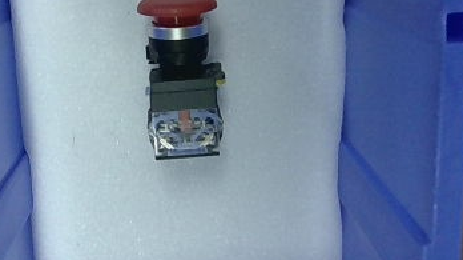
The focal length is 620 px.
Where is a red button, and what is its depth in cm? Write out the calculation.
Location: (177, 8)
Edges: (137, 9), (210, 9)
Size in the image = 210 - 137 = 73 px
Real size: about 3.4 cm
Depth = focal length * real size / size in the image = 620 * 3.4 / 73 = 28.9 cm
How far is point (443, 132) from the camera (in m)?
0.215
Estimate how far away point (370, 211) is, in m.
0.285
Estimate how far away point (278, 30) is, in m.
0.318
